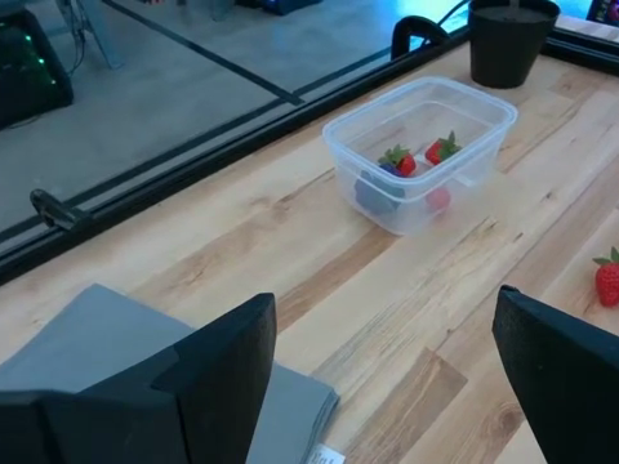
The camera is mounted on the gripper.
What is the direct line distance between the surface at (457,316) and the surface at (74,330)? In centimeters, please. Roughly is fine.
31 cm
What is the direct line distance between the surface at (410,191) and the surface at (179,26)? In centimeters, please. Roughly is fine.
353 cm
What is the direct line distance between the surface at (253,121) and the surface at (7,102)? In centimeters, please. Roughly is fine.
132 cm
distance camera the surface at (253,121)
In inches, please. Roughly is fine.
89 in
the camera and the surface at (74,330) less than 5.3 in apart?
no
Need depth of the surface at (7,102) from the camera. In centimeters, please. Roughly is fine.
234 cm
